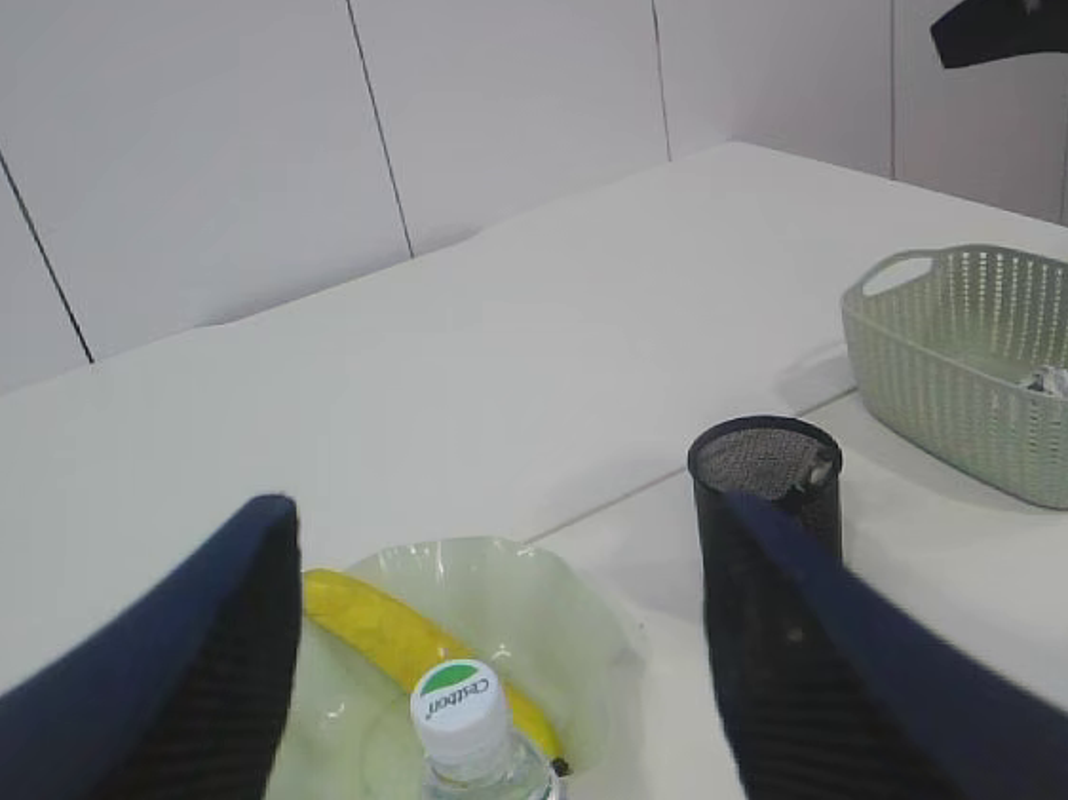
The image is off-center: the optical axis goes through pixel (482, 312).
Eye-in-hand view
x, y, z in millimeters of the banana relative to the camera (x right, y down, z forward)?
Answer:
(-45, 186, 528)
